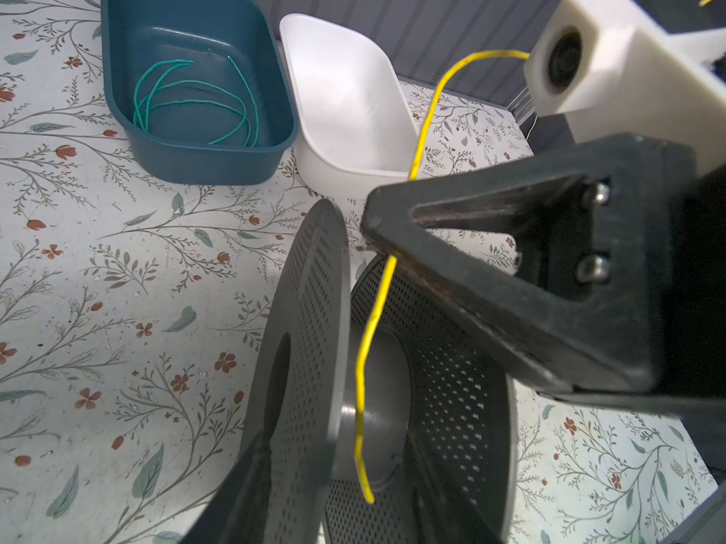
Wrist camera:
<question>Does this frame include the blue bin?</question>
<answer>yep</answer>
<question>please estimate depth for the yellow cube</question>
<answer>I don't see the yellow cube anywhere in the frame.</answer>
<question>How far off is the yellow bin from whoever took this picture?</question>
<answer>I can't see the yellow bin here.</answer>
